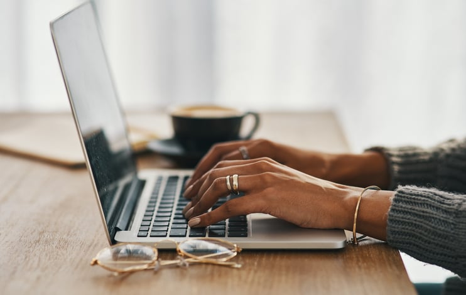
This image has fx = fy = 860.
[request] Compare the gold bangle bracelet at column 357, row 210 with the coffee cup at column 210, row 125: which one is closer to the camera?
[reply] the gold bangle bracelet
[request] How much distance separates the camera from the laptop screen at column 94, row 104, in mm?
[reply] approximately 899 mm
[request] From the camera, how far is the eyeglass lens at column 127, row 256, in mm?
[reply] approximately 770 mm
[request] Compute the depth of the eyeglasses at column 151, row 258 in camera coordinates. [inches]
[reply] approximately 30.3 in
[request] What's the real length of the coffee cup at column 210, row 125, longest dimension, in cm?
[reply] approximately 11.0 cm
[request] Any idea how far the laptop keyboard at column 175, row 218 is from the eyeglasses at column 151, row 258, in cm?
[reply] approximately 9.6 cm
